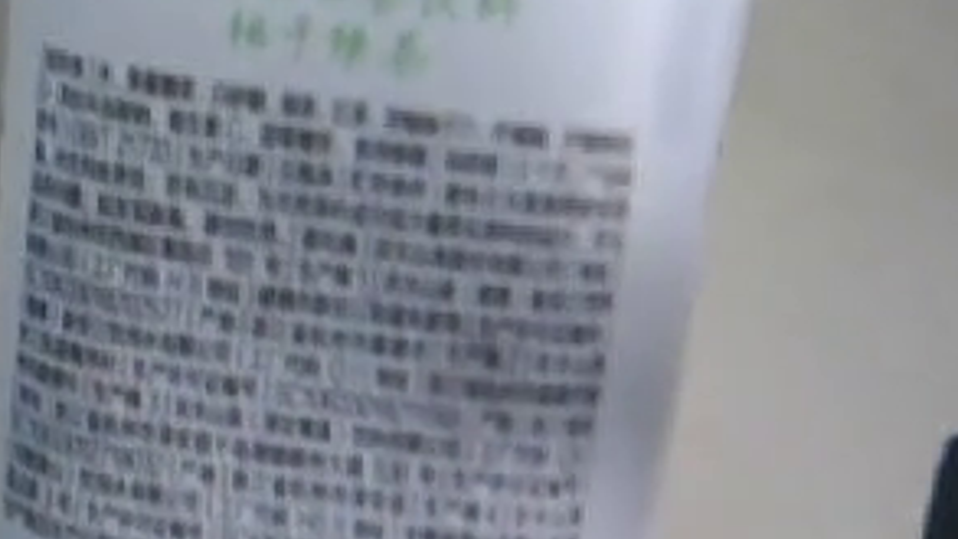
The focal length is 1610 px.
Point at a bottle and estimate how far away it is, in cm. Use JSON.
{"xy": [416, 194], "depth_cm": 11.2}
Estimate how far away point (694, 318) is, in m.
0.199
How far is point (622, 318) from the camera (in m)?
0.116
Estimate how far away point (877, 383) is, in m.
0.199
